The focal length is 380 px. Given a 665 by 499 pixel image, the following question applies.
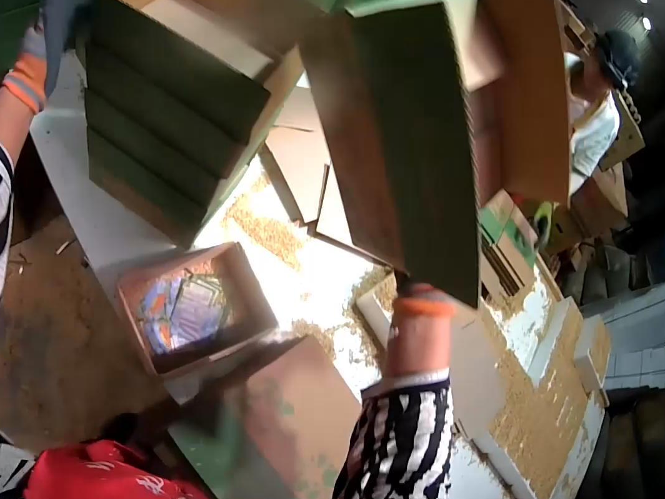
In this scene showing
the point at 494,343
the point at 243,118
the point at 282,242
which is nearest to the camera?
the point at 243,118

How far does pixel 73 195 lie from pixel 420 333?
64.8 centimetres

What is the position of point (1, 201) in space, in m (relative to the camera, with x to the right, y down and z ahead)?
(-0.276, -0.032, 0.233)

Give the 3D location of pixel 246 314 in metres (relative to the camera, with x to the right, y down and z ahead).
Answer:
(-0.155, 0.121, 0.688)

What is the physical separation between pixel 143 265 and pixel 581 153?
1408 millimetres

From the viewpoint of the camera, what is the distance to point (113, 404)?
3.593 ft

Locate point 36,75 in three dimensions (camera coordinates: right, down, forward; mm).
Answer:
(-269, -156, 247)

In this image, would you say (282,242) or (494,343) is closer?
(282,242)

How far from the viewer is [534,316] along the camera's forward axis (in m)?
1.259

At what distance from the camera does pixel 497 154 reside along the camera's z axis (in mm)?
418

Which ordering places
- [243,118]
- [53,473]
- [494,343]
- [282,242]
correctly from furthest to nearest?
[494,343]
[282,242]
[243,118]
[53,473]

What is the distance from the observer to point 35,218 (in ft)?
3.749

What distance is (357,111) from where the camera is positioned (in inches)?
11.94

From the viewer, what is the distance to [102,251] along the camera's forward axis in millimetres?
602

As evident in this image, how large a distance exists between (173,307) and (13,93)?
45.9 centimetres

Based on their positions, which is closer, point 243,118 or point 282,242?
point 243,118

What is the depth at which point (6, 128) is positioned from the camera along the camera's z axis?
0.797 ft

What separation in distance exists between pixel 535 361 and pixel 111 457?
4.038 feet

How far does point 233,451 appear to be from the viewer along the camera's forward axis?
48.3 cm

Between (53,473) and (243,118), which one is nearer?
(53,473)

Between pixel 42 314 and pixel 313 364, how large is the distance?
1105mm

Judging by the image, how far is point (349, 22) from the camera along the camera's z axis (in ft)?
0.826

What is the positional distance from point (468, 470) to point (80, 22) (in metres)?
1.231
